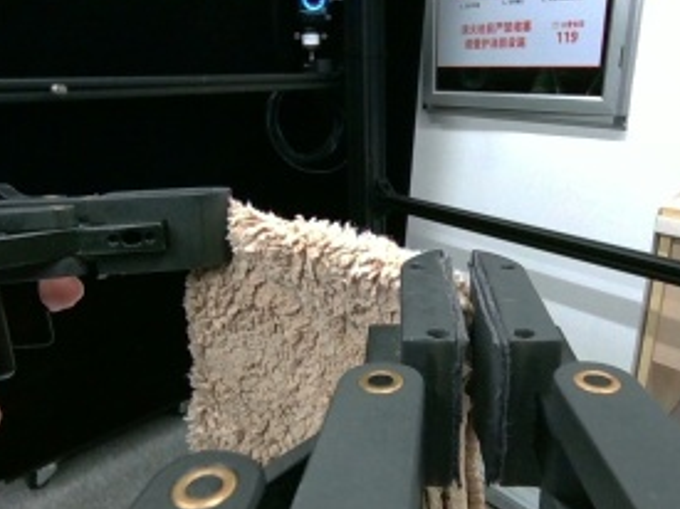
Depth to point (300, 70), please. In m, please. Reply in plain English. The range from the camera to point (300, 70) is 1.43 m.
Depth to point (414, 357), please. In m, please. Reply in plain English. The range from the camera to point (414, 357) is 0.08 m.
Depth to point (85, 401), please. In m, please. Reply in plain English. The range from the camera to point (85, 401) is 1.53 m.
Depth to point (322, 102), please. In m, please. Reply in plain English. The range from the camera to point (322, 102) is 1.51 m.
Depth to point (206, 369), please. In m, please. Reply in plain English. The range from the camera to point (206, 369) is 0.19 m.
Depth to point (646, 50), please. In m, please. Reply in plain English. The range from the camera to point (646, 50) is 1.10 m.
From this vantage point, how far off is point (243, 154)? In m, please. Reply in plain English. The distance from the camera to point (243, 154) comes out to 1.44 m.
